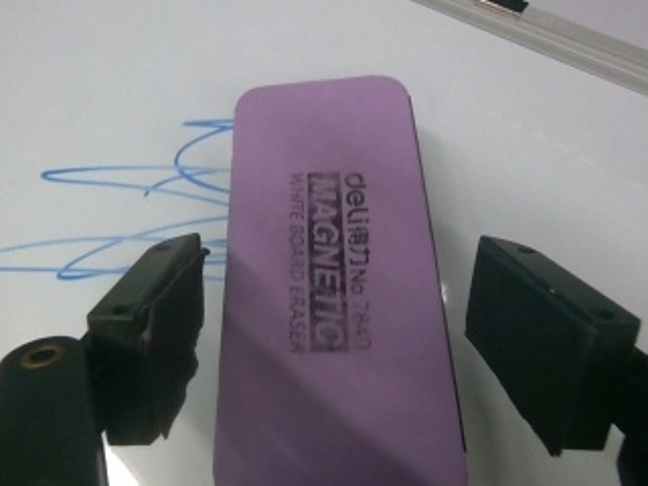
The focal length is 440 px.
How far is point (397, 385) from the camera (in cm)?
9.1
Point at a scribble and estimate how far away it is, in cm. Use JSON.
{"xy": [181, 181], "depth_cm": 15.4}
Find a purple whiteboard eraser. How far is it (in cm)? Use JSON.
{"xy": [337, 418], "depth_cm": 9.1}
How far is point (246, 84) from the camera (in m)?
0.169
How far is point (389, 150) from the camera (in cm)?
11.7
